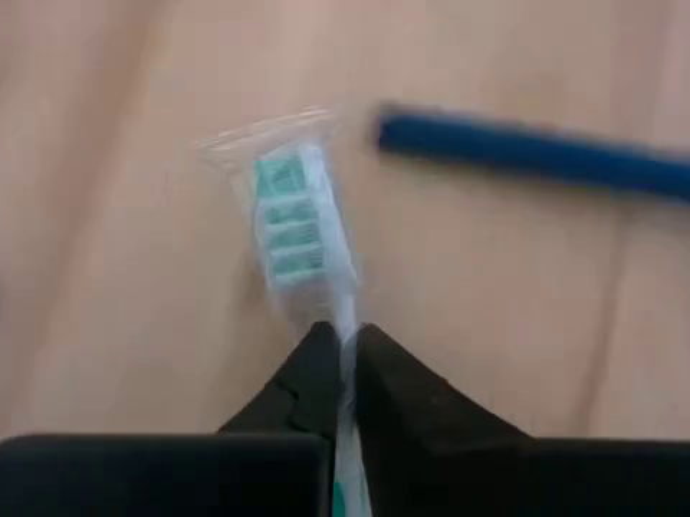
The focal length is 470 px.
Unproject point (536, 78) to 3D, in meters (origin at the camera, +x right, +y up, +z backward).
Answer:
(0.054, 0.051, -0.136)

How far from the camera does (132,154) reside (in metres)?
0.124

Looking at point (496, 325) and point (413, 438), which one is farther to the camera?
point (496, 325)

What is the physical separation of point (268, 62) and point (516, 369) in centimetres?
10.7

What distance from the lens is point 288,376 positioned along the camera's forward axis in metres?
0.075

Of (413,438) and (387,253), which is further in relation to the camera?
(387,253)

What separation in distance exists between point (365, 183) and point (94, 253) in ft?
0.248

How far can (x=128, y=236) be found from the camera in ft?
0.396

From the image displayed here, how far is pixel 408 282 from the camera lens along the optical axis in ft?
0.409

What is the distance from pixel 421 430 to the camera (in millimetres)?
61

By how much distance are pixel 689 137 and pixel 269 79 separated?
11.7 cm

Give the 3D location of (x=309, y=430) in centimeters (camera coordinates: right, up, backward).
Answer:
(-0.5, -2.2, -5.9)

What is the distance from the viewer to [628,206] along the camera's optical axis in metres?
0.132

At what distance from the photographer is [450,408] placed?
0.067m

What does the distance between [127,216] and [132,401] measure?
0.049 metres

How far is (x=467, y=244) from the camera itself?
12.7cm
